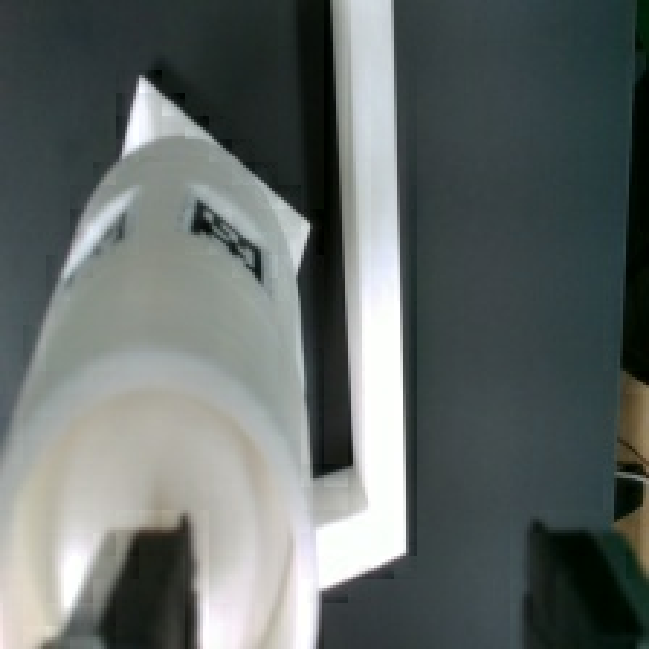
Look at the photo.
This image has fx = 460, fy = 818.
Looking through the camera, the spot at (592, 236) is about 280 mm away.
The camera is separated from the spot at (337, 427) by 258 mm.
In this photo, of the spot at (73, 204) and the spot at (314, 375), the more distant one is the spot at (314, 375).
The spot at (520, 114) sits 257 mm from the camera.
The distance between the lens and the spot at (456, 65) is 245 mm.
Looking through the camera, the spot at (409, 528) is about 278 mm away.
